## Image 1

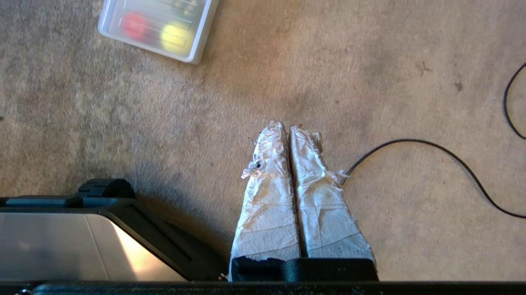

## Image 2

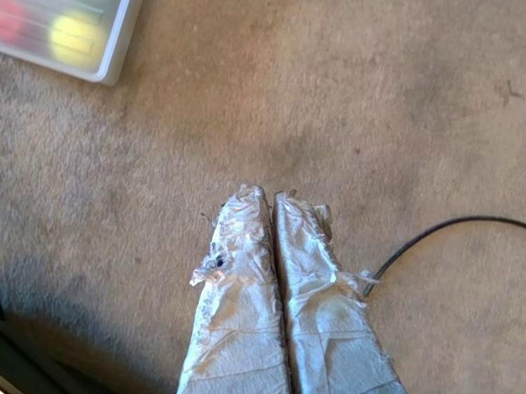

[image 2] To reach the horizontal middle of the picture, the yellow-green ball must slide right.
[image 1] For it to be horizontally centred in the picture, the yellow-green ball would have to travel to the right.
